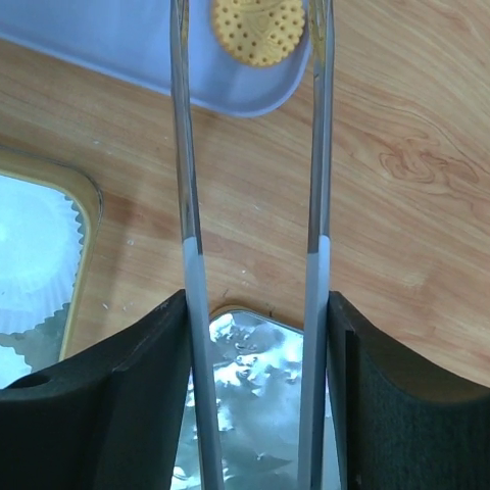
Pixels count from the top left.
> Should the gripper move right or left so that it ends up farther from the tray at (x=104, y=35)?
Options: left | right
right
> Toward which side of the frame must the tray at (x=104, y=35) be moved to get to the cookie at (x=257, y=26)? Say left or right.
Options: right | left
right
